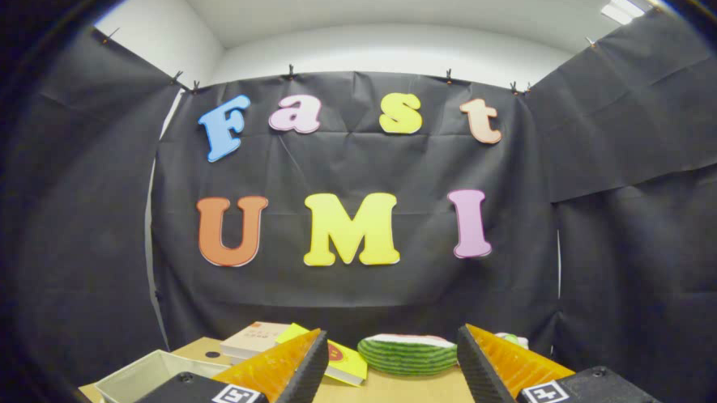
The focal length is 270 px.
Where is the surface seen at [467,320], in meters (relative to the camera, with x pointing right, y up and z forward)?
(0.433, -0.546, 0.899)

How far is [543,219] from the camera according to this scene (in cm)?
100.2

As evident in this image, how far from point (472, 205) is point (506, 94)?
846mm

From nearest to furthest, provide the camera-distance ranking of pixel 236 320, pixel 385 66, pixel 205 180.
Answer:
pixel 236 320, pixel 205 180, pixel 385 66

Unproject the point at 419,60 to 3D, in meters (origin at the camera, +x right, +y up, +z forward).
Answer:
(0.326, 0.992, 1.364)

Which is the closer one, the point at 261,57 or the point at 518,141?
the point at 518,141

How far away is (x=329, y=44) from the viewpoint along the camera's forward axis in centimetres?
143.9

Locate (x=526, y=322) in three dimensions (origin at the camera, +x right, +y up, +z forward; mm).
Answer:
(735, -601, 886)

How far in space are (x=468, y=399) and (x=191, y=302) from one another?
1104 mm

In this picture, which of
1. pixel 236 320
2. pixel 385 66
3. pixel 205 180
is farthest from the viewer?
pixel 385 66

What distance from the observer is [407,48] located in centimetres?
140.2

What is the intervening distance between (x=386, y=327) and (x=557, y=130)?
1.31 metres

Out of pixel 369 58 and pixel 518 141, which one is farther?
pixel 369 58

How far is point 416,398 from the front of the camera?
44.0 cm

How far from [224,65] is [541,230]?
223.5cm

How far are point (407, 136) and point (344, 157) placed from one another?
0.30 meters

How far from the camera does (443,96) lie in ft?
4.00

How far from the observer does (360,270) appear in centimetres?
95.7

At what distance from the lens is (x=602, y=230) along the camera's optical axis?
0.72m

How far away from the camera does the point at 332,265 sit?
96.3 cm

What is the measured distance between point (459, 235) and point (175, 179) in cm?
131.3

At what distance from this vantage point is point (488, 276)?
957 mm

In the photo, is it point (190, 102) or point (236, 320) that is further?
point (190, 102)
